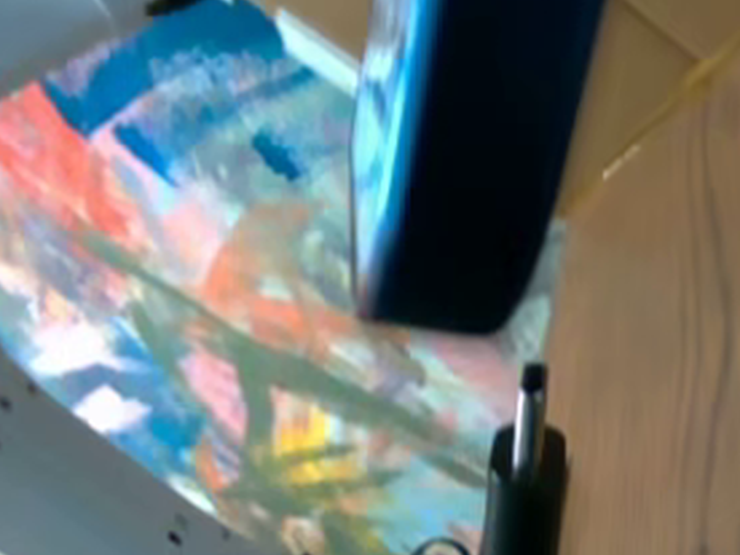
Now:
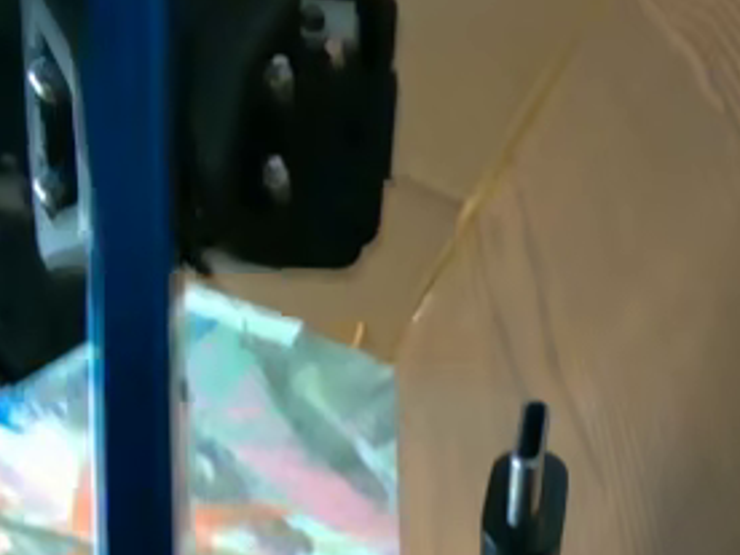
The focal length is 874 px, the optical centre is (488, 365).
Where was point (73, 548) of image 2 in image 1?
[198, 315]
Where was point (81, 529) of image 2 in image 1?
[209, 299]
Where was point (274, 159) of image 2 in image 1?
out of view
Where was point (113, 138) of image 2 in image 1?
moved
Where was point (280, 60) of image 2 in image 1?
out of view
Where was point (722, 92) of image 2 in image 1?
out of view
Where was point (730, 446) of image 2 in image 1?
out of view
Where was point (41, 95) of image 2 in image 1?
out of view
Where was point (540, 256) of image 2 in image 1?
out of view
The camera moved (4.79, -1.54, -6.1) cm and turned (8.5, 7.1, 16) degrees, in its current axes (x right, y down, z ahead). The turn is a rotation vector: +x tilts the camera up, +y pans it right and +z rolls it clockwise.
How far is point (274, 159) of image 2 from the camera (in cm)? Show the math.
Match in image 1: out of view, so can't triangulate
Estimated depth ≈ 19.5 cm
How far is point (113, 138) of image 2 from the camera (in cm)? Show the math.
Match in image 1: it moved, so can't triangulate
Estimated depth ≈ 9.6 cm
